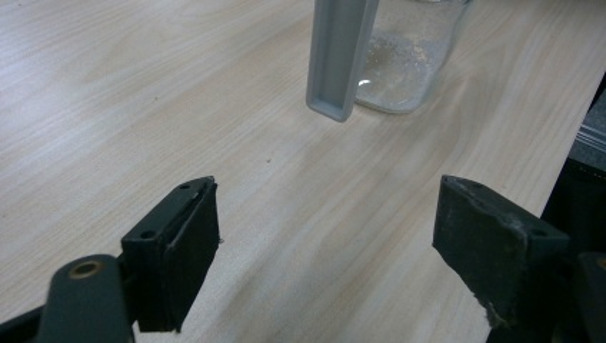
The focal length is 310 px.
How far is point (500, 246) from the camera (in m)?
0.070
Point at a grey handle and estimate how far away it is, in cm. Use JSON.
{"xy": [343, 17], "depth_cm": 11.4}
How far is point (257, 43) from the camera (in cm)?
21.6
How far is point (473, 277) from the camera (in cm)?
7.9
